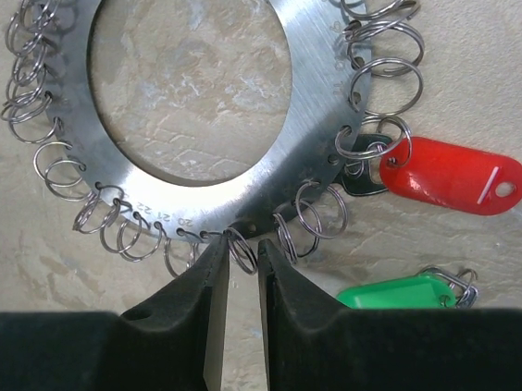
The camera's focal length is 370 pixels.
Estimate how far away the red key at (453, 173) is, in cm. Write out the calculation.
Actual size ≈ 2.2 cm
Endpoints: (446, 206), (460, 146)
Size in the image = √((460 - 446)² + (206 - 146)²) = 62 px
Distance from the camera = focal length × actual size / size in the image = 370 × 2.2 / 62 = 13.1 cm
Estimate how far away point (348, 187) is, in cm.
14.1
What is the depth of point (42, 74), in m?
0.162
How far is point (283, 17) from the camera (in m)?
0.126
